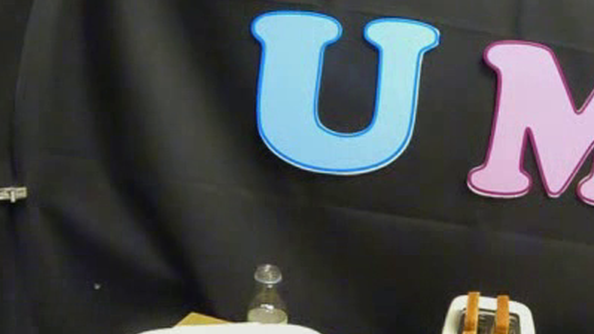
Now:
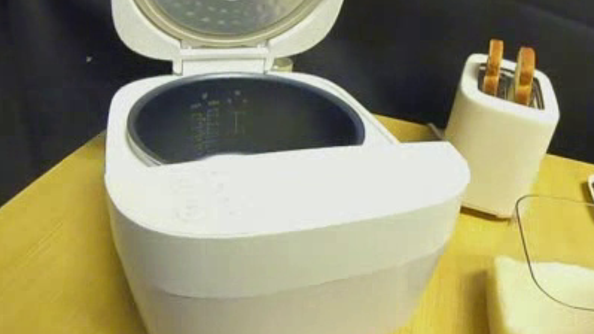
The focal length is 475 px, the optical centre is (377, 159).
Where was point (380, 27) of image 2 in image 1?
[369, 270]
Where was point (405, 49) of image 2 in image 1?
[394, 289]
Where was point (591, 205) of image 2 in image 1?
out of view
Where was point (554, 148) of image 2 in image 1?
out of view
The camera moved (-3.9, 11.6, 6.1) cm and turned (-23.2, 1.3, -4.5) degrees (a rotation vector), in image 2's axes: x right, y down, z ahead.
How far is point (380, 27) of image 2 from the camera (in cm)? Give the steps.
In image 1: (369, 270)
Lens distortion: too large to triangulate
Depth ≈ 72.9 cm
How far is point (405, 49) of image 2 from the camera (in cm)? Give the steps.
In image 1: (394, 289)
Lens distortion: too large to triangulate
Depth ≈ 74.2 cm
